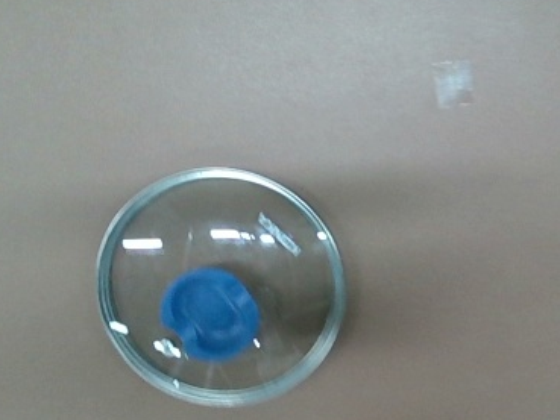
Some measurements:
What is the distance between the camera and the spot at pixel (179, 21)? Roughly 404 mm from the viewpoint.
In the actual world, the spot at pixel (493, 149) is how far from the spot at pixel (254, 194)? Somewhere around 172 mm.
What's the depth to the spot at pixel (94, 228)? Estimated at 436 mm.
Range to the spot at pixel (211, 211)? Looks like 425 mm.
